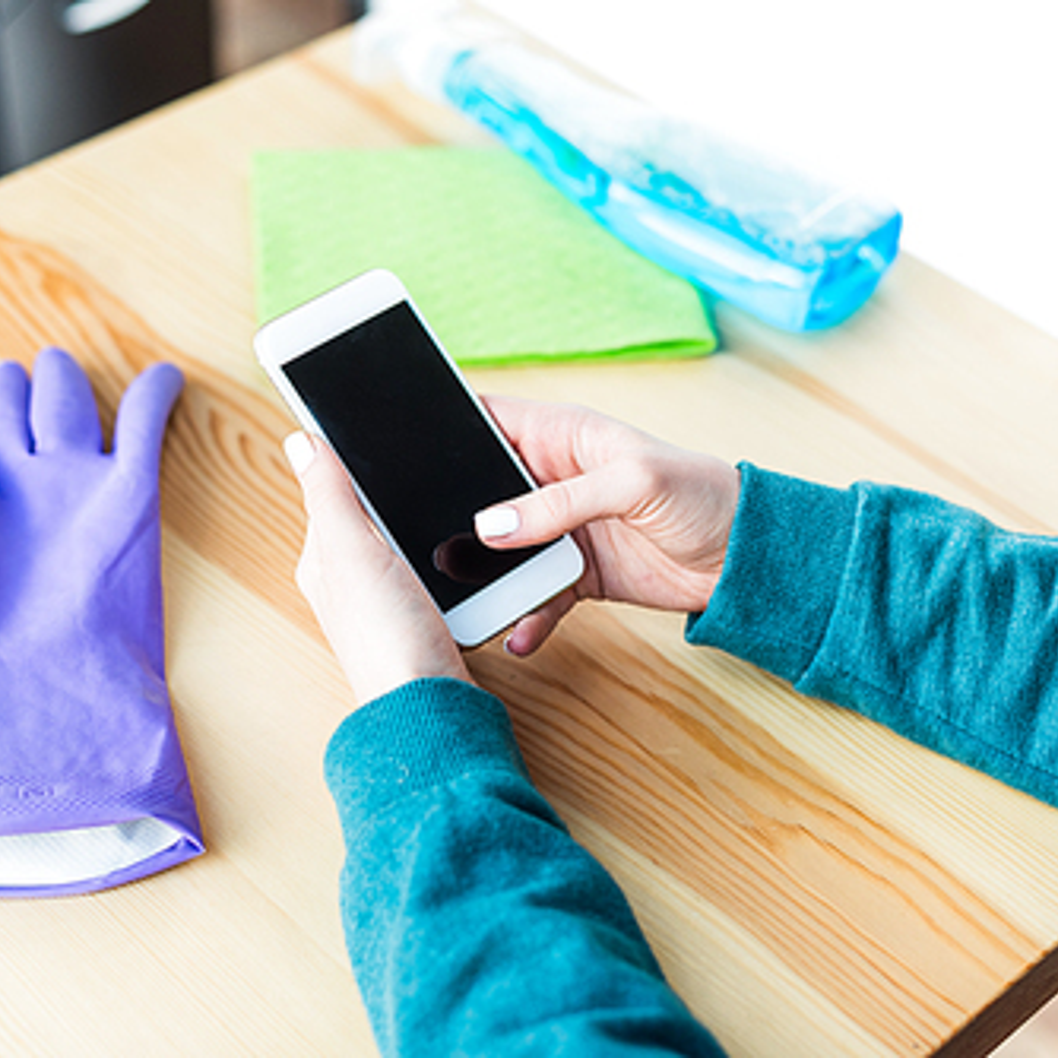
what is distance of the green cleaning cloth at (467, 254) to the camera
Give it in millimeters. Roughly is fine. -> 895
depth from camera for the smartphone at (413, 448)
Give it in millimeters. Roughly is fine. -> 735
How much distance lies between the surface at (118, 723) and the green cleaning cloth at (467, 254), point to point, in millimeters? Roughly is fine. -> 316
What depth does the camera see the surface at (932, 407) at, in millimeters? Roughly is fine. -> 855
Depth estimate for the surface at (898, 682), please. Give it in millimeters. Roughly is fine. -> 717
What is the direct line distance between the smartphone at (413, 448) and the surface at (898, 682), in millimeters? Roughly is fine. -> 212
